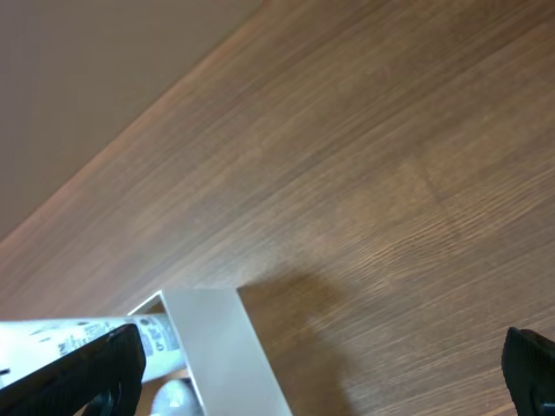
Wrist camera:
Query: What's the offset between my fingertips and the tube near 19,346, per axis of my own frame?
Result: 20.1 cm to the left, 10.8 cm down, 10.6 cm forward
